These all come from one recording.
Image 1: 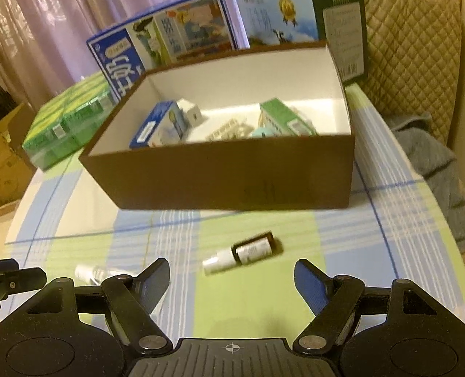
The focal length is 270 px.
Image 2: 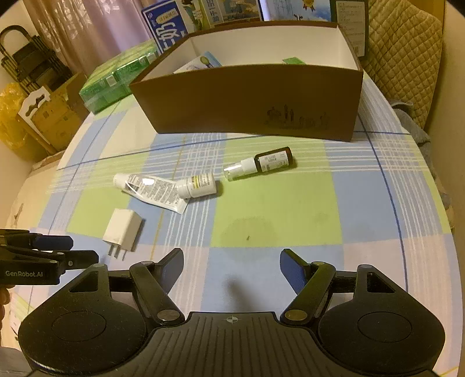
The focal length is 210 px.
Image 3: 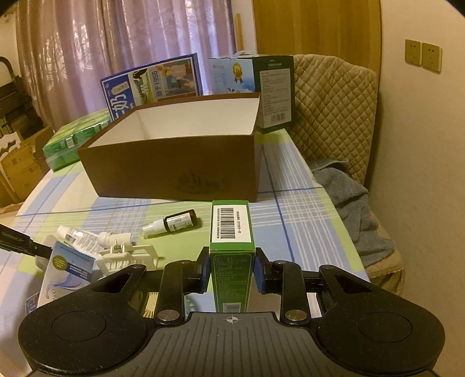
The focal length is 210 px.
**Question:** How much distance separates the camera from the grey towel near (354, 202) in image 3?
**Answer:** 64.1 centimeters

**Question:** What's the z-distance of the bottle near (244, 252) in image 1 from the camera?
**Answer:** 29.1 centimeters

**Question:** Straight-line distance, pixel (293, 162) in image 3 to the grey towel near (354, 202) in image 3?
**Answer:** 35.9 centimeters

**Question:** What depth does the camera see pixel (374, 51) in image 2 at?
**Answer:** 42.8 centimeters

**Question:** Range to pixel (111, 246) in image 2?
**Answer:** 27.8 centimeters

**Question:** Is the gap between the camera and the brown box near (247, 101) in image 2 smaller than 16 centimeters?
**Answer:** No

